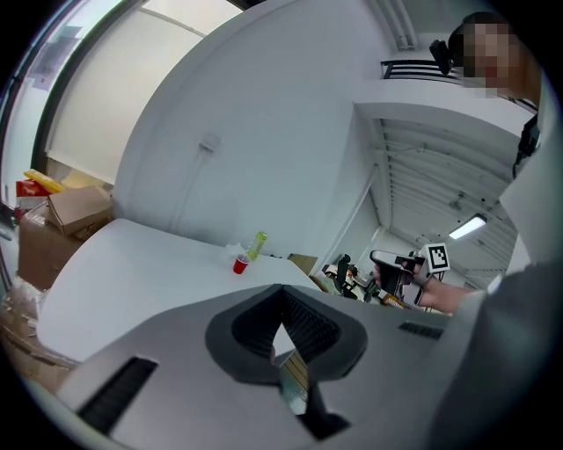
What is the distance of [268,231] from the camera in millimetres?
1056

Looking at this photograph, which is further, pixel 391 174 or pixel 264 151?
pixel 391 174

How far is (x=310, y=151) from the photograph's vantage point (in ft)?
3.06

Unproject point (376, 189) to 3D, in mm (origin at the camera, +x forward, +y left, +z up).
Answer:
(2284, -1903, 688)

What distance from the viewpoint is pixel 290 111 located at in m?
0.70

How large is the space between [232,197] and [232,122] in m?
0.42

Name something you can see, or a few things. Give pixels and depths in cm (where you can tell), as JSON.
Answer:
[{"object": "clear crumpled wrapper", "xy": [233, 250]}, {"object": "bottle", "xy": [258, 245], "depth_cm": 73.8}]

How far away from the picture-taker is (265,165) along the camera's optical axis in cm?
79.2

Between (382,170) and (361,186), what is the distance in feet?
1.78

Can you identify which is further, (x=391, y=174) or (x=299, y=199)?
(x=391, y=174)

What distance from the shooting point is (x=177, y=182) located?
554mm

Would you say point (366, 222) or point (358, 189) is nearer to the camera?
point (358, 189)

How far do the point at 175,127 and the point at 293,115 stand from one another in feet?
2.26

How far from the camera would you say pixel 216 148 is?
59.8 cm

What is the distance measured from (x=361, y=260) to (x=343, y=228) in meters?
3.36

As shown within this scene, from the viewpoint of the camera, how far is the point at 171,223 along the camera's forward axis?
61.3 centimetres

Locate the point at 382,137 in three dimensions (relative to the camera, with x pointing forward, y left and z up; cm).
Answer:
(128.1, -130.2, 111.2)

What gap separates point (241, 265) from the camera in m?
0.57
